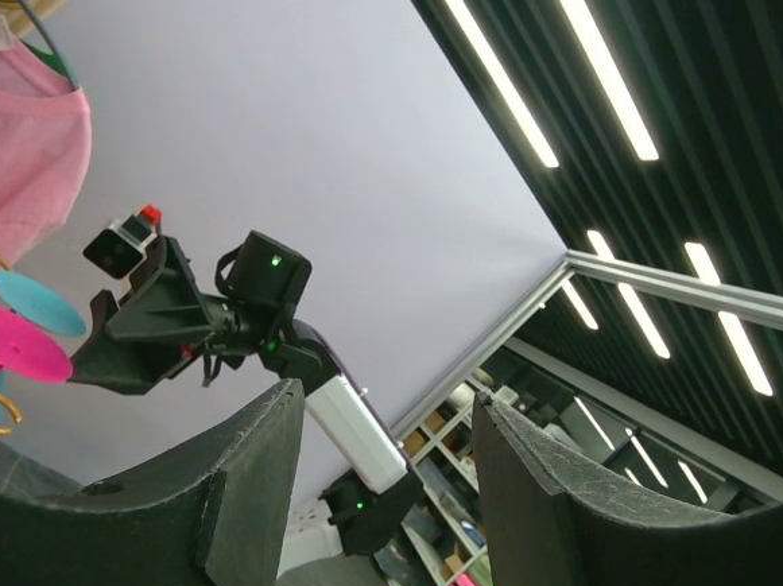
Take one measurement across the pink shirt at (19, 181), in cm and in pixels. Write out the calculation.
True size ~ 22.3 cm
Edges: (19, 43), (19, 257)
Size in the image = 257 - 43 = 214 px
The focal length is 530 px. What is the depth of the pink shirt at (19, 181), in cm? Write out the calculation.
Distance = focal length * true size / size in the image = 530 * 22.3 / 214 = 55.2 cm
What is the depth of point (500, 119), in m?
3.192
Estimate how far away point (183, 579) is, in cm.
6.5
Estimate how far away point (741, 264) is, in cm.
241.0
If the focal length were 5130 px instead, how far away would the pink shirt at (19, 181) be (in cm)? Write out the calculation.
Distance = focal length * true size / size in the image = 5130 * 22.3 / 214 = 534.6 cm
